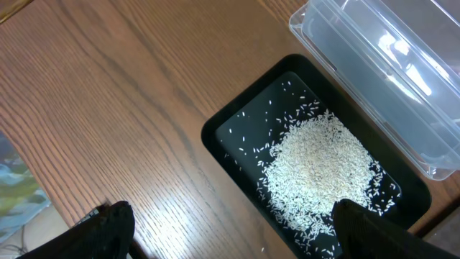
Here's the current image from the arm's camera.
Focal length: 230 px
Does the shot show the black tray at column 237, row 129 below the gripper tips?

no

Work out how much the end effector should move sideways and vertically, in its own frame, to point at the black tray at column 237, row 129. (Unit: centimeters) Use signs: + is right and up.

[0.9, -8.2]

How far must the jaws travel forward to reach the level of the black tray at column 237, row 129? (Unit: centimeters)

24.3

